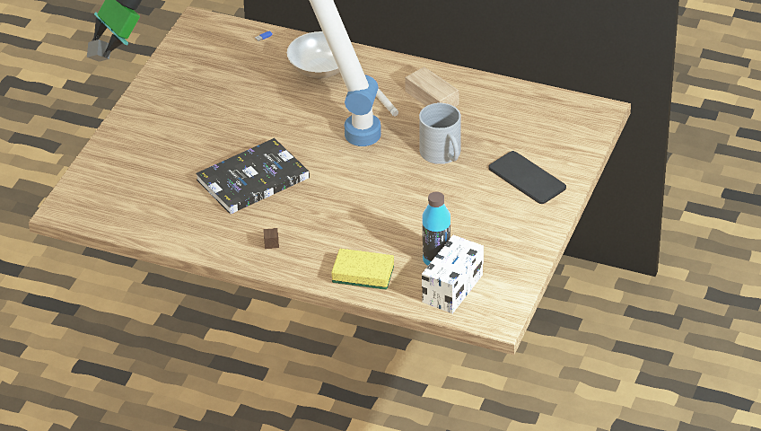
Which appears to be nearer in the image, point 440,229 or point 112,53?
point 440,229

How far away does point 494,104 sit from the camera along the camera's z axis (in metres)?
4.860

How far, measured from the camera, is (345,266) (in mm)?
4461

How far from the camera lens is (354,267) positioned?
445.9 centimetres

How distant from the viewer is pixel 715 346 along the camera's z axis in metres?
5.380

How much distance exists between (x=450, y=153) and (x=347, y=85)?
0.245m

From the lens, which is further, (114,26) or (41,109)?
(41,109)

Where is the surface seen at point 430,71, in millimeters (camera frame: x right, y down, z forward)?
(103, -297, 4882)

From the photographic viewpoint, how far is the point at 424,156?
186.14 inches

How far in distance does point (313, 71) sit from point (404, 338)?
0.812 meters

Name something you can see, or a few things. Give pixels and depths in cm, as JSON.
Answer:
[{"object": "phone", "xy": [527, 177], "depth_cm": 467.4}, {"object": "bowl", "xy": [312, 56], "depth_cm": 498.4}]

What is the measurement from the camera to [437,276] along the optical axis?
14.329 feet

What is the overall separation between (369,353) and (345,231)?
0.856 metres

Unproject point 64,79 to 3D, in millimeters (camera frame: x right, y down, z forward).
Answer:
(-825, -354, 6161)

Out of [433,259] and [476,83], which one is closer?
[433,259]

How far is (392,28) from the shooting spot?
211.14 inches

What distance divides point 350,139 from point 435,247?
1.329ft

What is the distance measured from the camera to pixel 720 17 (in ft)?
20.682
